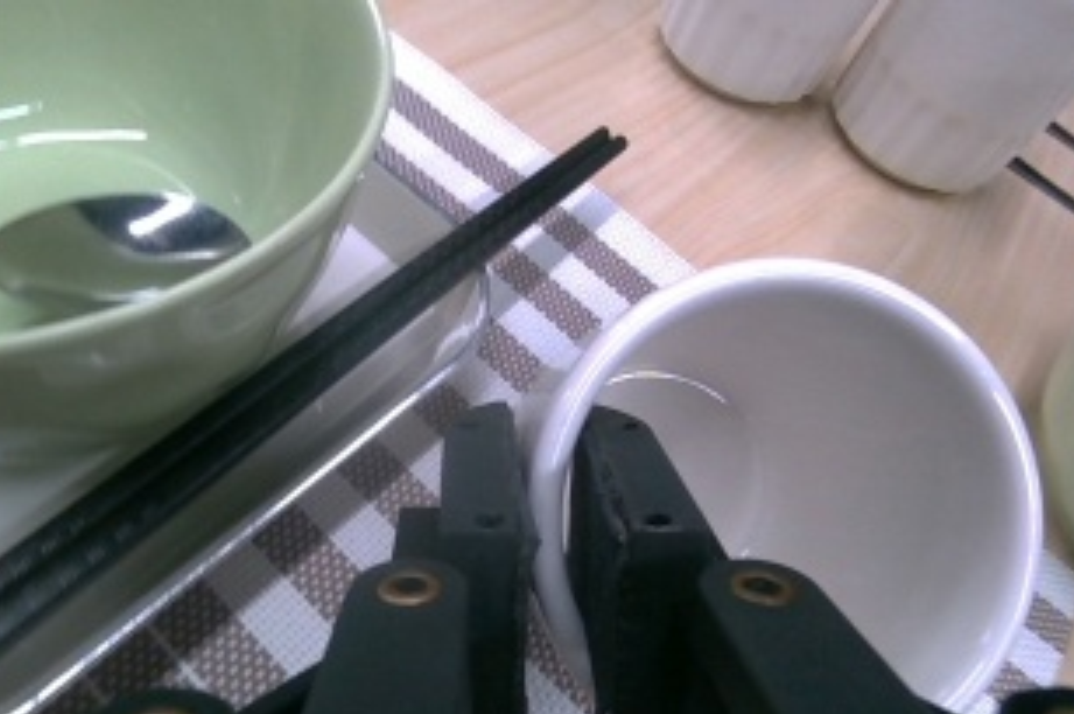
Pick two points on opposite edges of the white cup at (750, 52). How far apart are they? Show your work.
Actual span ≈ 5.3 cm
Edges: (673, 52), (841, 52)
Span in pixels = 841 - 673 = 168 px
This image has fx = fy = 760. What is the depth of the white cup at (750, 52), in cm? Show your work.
Distance from the camera = focal length × actual span / span in pixels = 760 × 5.3 / 168 = 24.0 cm
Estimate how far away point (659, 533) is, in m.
0.07
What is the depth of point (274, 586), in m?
0.14
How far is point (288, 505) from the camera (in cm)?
15.2
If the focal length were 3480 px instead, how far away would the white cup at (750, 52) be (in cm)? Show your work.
Distance from the camera = focal length × actual span / span in pixels = 3480 × 5.3 / 168 = 109.8 cm
